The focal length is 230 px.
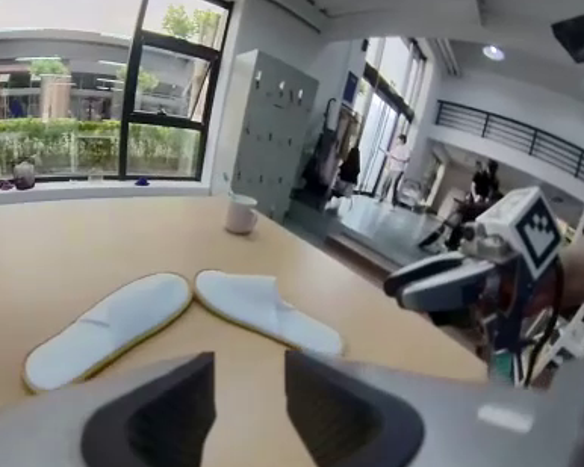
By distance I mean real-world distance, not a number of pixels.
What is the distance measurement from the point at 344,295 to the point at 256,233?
305 mm

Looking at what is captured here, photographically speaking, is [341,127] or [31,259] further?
[341,127]

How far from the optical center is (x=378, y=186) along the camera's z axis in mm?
5835

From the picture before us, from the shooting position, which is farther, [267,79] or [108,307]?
[267,79]

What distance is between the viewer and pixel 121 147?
1.780 metres

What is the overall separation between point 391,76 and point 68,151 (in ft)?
18.927

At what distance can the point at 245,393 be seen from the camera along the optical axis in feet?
0.734

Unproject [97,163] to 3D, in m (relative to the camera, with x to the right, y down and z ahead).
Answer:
(-1.925, -0.745, 1.720)

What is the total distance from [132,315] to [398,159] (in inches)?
257.27

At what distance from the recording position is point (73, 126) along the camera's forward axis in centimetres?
141.5

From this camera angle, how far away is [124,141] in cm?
177.1

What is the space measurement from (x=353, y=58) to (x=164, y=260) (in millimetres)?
4050

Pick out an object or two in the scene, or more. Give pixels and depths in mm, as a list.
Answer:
- pale mug (242, 215): 594 mm

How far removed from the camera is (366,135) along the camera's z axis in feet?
15.068

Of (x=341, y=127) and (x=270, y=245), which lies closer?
(x=270, y=245)

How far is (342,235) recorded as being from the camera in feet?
9.128

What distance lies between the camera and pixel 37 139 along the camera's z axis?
1.195 meters

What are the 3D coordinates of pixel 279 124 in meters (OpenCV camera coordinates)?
(-0.100, -1.112, 2.214)
